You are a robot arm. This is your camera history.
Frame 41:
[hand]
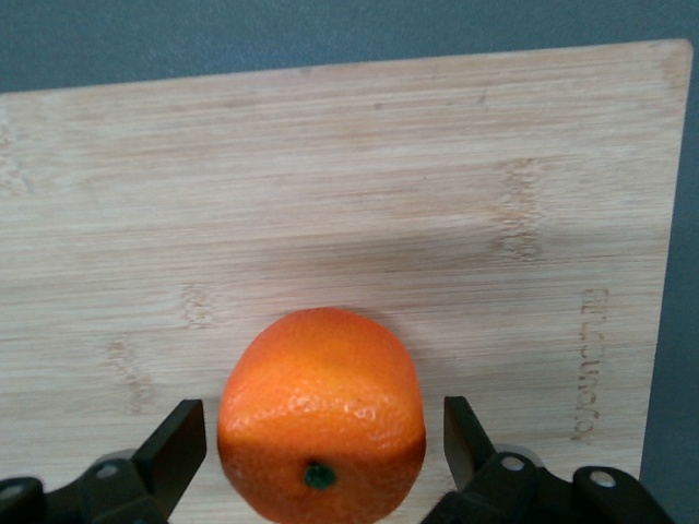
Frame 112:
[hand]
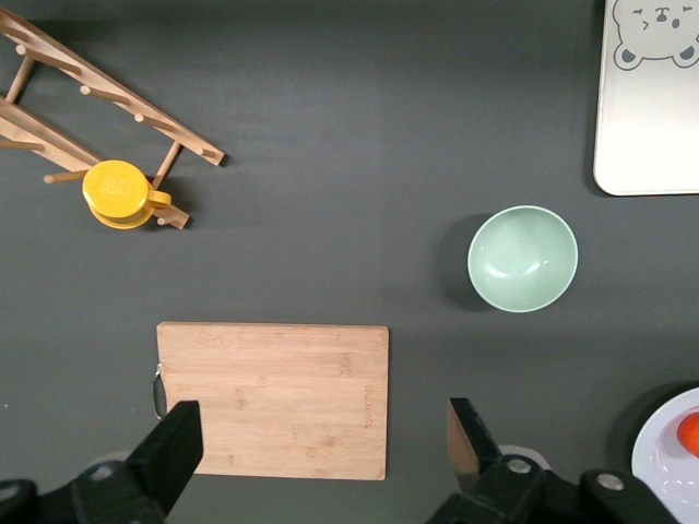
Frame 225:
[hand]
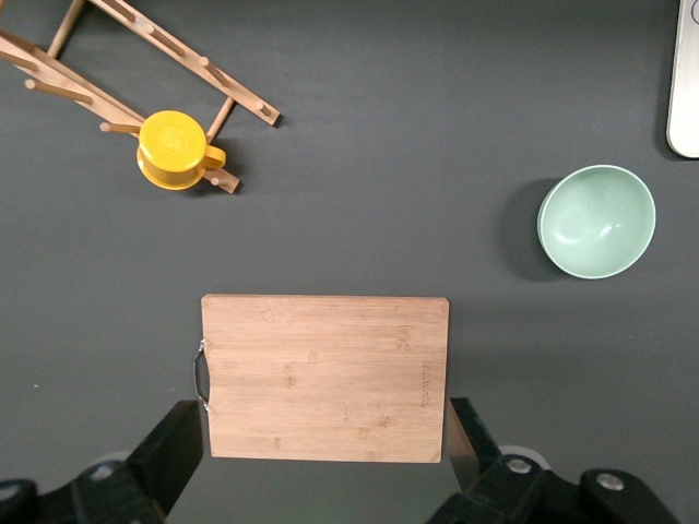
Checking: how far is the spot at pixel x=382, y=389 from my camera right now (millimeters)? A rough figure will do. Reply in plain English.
580 millimetres or so.
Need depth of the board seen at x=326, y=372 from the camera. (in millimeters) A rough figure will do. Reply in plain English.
I'd estimate 579 millimetres.
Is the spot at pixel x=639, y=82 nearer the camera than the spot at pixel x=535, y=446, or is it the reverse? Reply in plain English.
The spot at pixel x=639, y=82, it seems.
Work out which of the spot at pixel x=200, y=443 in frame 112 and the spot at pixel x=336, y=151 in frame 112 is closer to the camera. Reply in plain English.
That would be the spot at pixel x=200, y=443 in frame 112.
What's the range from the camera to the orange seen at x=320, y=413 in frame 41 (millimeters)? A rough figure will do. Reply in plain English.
The camera is 115 millimetres from the orange seen at x=320, y=413 in frame 41.
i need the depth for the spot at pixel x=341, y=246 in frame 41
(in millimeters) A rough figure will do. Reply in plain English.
Somewhere near 156 millimetres.
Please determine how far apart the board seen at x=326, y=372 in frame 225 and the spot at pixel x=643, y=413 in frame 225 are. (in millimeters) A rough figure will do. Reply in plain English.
450 millimetres
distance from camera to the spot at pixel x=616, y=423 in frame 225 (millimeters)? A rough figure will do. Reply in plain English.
The depth is 592 millimetres.
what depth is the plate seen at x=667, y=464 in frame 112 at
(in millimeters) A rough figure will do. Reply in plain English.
I'd say 601 millimetres.
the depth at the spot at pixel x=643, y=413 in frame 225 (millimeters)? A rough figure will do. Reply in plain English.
It's 589 millimetres away.
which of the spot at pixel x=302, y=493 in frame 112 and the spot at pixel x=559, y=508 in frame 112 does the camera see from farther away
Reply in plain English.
Farther: the spot at pixel x=302, y=493 in frame 112
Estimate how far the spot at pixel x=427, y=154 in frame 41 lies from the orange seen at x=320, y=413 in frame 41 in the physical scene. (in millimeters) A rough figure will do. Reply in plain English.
I get 92 millimetres.
